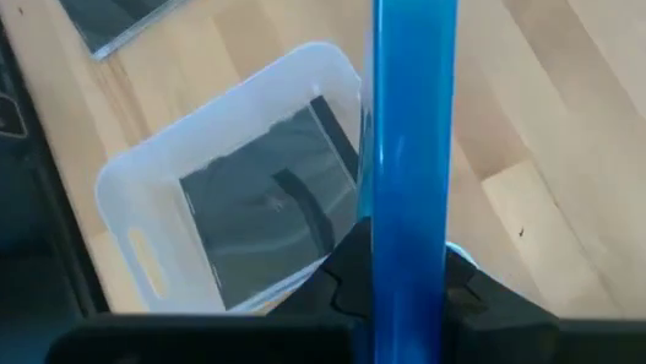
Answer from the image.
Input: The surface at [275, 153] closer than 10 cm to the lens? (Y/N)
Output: N
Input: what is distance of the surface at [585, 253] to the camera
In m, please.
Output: Its depth is about 0.296 m.
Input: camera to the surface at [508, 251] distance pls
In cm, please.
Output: About 30.5 cm.
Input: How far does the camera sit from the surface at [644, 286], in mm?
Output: Looks like 286 mm.
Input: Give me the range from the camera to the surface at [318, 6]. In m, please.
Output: About 0.359 m from the camera.
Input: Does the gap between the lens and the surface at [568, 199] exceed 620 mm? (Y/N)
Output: N
